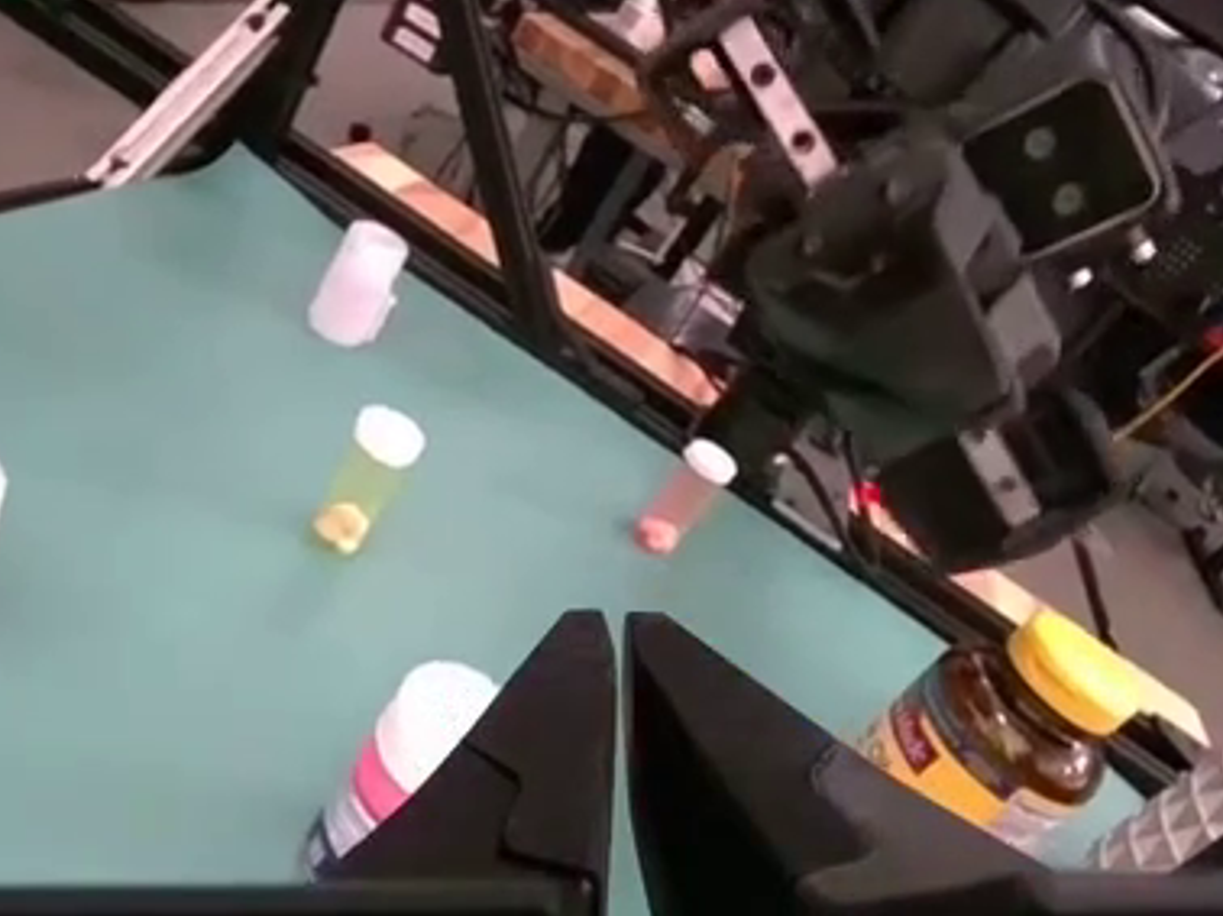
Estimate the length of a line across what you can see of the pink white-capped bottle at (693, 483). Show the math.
True size ≈ 6.7 cm
Endpoints: (644, 547), (721, 448)
Apparent size = √((721 - 644)² + (547 - 448)²) = 125 px
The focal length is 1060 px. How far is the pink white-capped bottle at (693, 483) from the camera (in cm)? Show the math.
Distance from the camera = focal length · true size / apparent size = 1060 · 6.7 / 125 = 56.8 cm
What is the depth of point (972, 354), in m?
0.220
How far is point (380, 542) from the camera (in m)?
0.453
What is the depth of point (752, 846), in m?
0.066
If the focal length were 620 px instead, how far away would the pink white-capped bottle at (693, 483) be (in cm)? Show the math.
Distance from the camera = focal length · true size / apparent size = 620 · 6.7 / 125 = 33.2 cm
